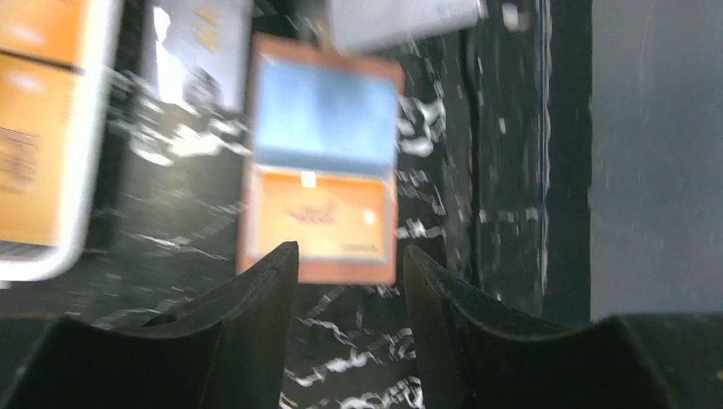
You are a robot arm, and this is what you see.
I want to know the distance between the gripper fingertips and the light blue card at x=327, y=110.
approx. 131 mm
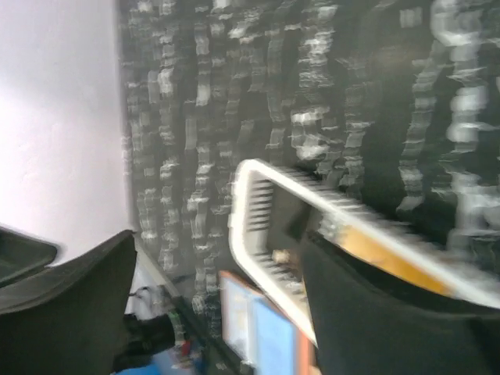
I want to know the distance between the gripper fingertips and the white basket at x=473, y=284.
approx. 126 mm
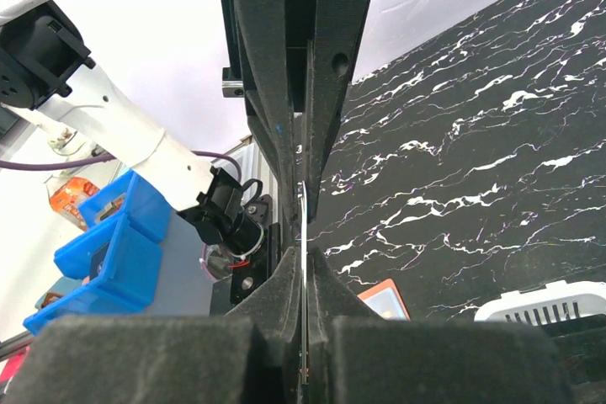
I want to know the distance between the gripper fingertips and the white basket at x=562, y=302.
approx. 260 mm
